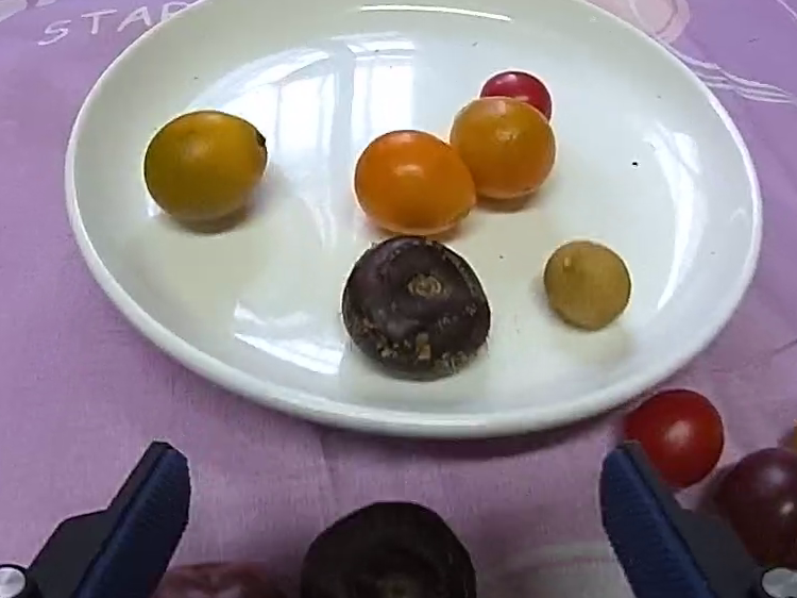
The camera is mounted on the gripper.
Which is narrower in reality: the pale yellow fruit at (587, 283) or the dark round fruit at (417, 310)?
the pale yellow fruit

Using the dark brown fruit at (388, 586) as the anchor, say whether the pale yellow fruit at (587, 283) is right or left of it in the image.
right

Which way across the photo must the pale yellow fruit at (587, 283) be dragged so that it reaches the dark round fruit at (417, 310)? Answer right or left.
left

